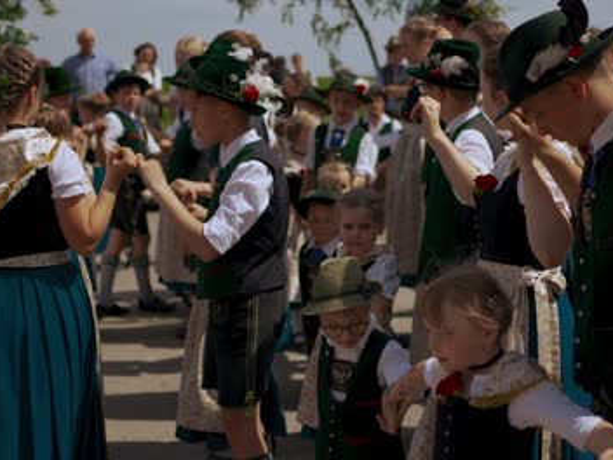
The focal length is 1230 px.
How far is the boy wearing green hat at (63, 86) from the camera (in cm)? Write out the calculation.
Endpoints: (60, 66), (60, 109)
Real span ≈ 21.5 cm
Span in pixels = 109 − 66 = 43 px
Depth = focal length × real span / span in pixels = 1230 × 21.5 / 43 = 615.0 cm
